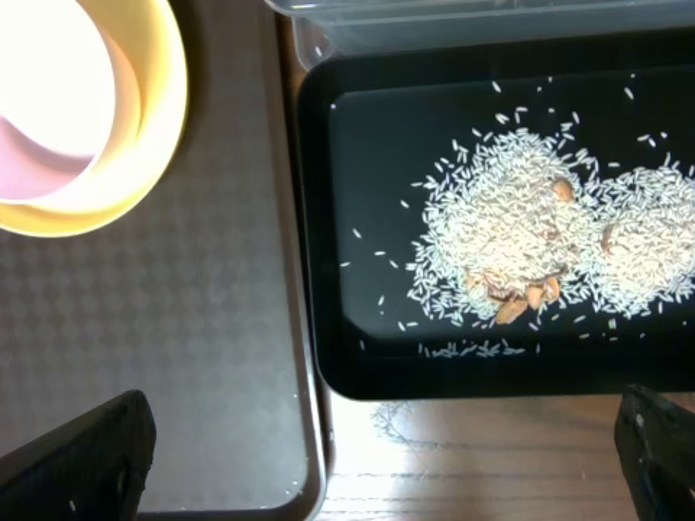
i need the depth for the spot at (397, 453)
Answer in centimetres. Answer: approximately 31.3 cm
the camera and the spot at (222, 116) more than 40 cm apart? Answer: no
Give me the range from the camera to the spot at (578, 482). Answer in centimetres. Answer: approximately 30.0 cm
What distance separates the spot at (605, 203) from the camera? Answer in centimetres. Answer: approximately 26.8 cm
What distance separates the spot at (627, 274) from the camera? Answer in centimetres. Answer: approximately 27.1 cm
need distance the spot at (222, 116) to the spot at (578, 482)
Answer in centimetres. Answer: approximately 32.8 cm
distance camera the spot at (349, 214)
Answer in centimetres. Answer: approximately 29.0 cm
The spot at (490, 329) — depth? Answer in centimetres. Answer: approximately 28.9 cm
